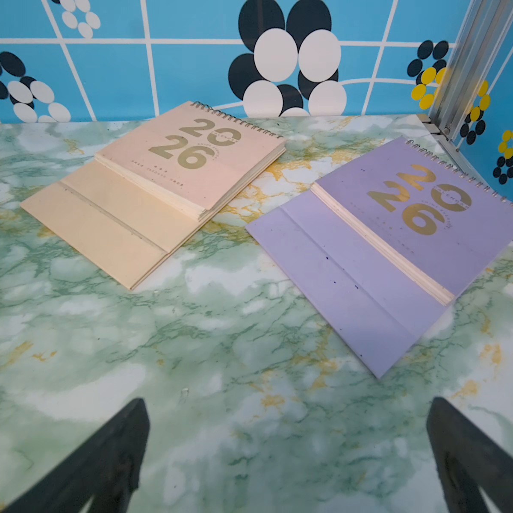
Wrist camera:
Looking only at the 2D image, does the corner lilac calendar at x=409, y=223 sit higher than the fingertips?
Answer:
yes
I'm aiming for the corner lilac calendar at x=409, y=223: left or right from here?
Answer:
right
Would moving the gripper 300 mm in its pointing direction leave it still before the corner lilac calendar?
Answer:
no
